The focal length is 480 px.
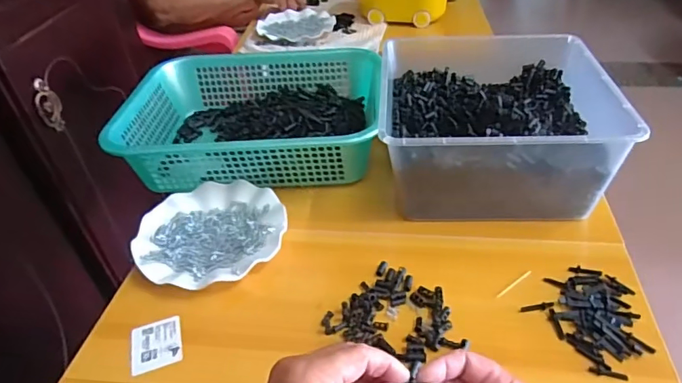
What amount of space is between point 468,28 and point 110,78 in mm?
851

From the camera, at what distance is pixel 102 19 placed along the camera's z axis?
94.1 cm

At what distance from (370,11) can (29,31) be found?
0.69m

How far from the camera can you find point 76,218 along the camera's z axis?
0.93 m

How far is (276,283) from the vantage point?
1.936 ft

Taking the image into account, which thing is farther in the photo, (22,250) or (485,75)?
(22,250)

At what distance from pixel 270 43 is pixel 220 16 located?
9.98 inches

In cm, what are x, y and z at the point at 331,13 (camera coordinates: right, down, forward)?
(-2.2, -43.8, 118.8)

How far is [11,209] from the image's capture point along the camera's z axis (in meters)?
0.84

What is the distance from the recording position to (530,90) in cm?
71.7

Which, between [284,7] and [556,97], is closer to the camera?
[556,97]

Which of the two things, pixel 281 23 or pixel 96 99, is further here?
pixel 281 23

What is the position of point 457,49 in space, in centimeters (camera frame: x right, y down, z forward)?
(19.1, -23.3, 77.5)

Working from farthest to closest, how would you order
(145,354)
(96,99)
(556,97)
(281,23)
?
(281,23)
(96,99)
(556,97)
(145,354)

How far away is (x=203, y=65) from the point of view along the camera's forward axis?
870mm

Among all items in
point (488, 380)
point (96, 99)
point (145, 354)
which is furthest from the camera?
point (96, 99)

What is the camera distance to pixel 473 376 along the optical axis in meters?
0.36

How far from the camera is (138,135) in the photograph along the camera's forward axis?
74.0cm

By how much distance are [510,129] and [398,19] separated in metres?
0.61

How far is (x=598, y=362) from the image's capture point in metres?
0.45

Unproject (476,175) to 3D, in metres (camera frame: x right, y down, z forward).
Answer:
(0.161, -0.019, 0.561)

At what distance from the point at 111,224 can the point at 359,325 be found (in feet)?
2.20

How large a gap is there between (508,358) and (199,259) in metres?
0.37
